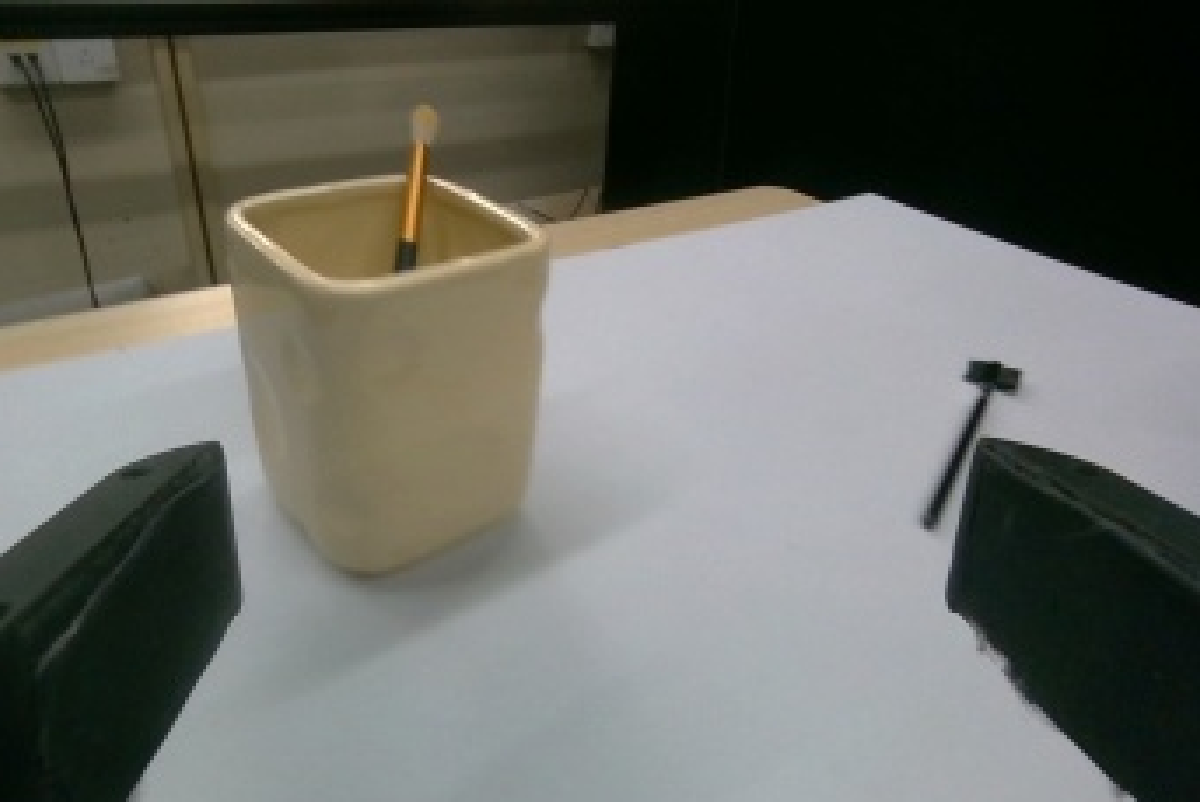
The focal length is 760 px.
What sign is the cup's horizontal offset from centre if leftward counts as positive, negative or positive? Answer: Positive
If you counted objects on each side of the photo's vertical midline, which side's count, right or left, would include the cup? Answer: Left
